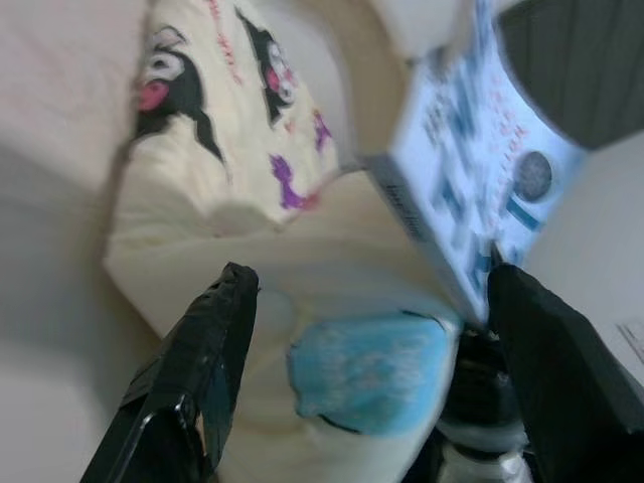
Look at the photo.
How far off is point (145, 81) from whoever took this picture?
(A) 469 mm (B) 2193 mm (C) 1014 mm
A
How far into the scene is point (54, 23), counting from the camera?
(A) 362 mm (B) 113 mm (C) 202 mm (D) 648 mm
A
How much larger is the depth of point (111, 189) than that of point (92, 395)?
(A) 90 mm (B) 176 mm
A
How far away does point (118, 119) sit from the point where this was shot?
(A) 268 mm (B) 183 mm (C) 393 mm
C
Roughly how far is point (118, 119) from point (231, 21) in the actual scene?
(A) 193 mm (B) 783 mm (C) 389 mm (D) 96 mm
C
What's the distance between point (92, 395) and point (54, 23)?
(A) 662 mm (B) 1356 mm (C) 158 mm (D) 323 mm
D
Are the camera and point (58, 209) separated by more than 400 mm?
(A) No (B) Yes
A
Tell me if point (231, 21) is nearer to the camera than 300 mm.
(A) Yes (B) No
B
